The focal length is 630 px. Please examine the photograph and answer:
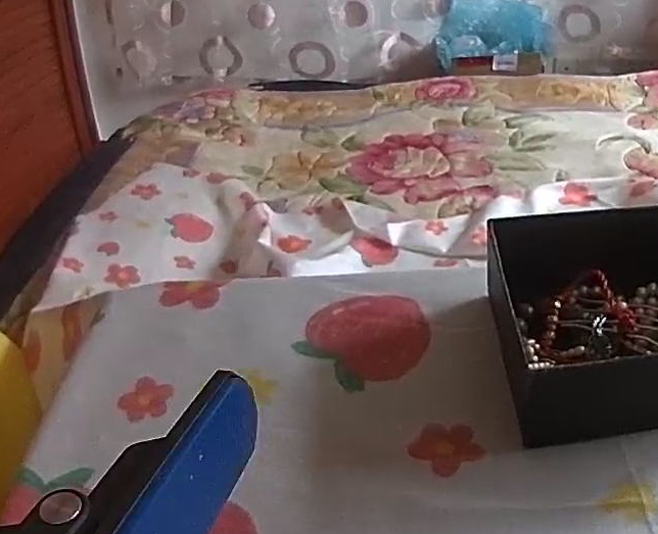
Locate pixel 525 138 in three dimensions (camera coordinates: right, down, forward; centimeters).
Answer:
(38.3, -25.3, 117.5)

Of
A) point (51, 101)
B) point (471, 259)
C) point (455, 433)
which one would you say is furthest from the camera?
point (51, 101)

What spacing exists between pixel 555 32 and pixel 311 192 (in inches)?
52.17

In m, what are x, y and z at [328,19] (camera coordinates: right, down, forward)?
(-0.029, -0.816, 2.002)

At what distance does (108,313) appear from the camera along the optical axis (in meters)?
0.43

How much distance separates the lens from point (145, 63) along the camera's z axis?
213.7cm

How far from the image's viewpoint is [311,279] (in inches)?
16.89

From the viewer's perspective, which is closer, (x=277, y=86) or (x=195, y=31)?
(x=277, y=86)

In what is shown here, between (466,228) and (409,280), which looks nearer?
(409,280)

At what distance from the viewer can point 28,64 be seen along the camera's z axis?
1.05m

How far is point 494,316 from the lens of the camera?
0.36 meters

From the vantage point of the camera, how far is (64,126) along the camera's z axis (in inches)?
47.37

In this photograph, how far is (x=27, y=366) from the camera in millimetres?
609

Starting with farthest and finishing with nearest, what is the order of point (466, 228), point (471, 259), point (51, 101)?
1. point (51, 101)
2. point (466, 228)
3. point (471, 259)

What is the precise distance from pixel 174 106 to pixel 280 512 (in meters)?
1.28

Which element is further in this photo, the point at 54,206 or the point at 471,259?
the point at 54,206

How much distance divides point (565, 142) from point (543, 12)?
3.349 ft

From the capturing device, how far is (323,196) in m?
1.08

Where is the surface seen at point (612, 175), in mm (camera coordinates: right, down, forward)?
(494, -159, 1015)

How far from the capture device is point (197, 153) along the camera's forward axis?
120.3cm

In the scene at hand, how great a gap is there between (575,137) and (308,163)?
1.747ft

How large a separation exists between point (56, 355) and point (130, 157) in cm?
70.0

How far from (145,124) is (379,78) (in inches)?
40.33
